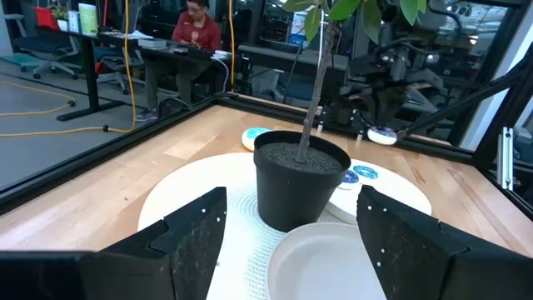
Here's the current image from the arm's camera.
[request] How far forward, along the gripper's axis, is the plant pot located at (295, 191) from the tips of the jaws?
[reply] 17.1 cm
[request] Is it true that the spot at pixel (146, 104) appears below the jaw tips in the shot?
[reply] no
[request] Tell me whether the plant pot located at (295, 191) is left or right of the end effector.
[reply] right
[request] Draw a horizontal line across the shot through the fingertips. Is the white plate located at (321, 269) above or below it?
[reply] below
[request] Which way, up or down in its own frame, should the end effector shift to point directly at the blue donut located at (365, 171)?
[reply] down
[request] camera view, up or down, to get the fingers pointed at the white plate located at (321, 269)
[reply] down
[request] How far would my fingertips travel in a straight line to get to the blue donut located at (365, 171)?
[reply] 42.0 cm
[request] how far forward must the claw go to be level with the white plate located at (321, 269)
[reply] 13.6 cm
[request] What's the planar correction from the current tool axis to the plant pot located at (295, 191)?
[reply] 1.8 cm to the right; 8.7 cm down
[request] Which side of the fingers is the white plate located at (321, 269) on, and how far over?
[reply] 4.6 cm to the right
